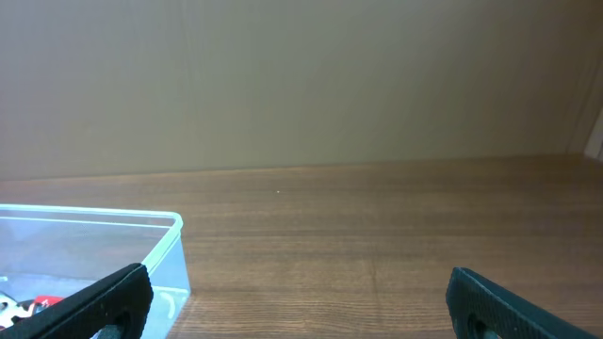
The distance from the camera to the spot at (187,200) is 538 millimeters.
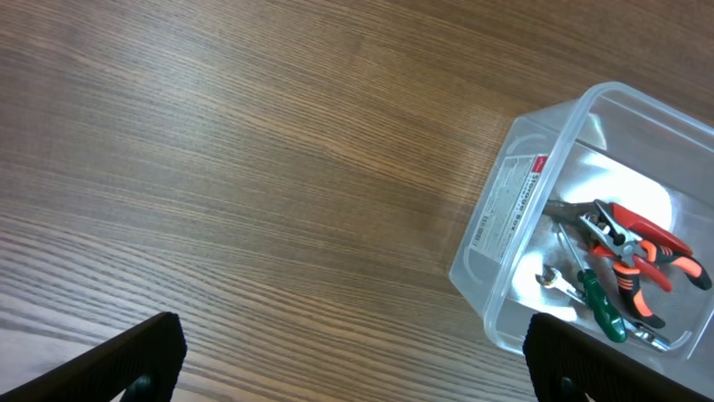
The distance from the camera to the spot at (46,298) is 288 millimeters.
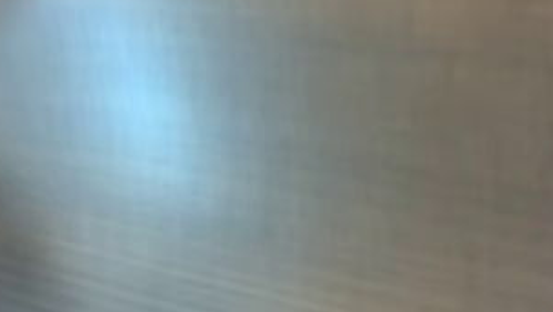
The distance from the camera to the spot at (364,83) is 301 millimeters.
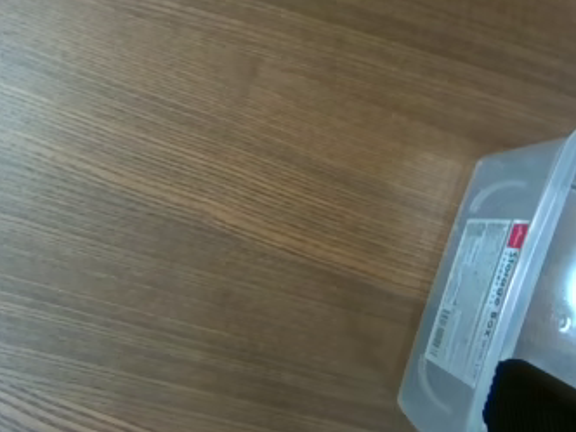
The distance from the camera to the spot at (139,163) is 313 millimeters.
